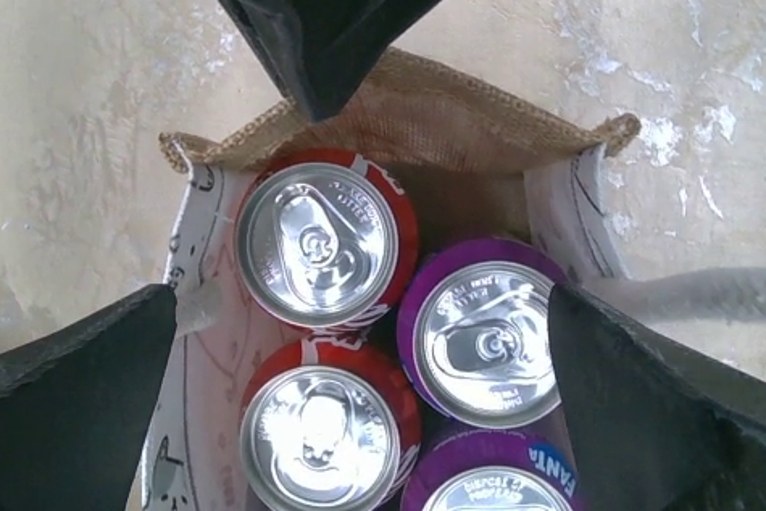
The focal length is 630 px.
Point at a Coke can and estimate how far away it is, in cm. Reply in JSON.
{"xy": [328, 232], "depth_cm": 20.3}
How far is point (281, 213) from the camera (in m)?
0.204
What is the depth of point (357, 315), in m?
0.204
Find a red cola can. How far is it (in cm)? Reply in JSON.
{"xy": [331, 429], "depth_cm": 20.6}
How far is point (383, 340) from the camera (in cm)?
22.9
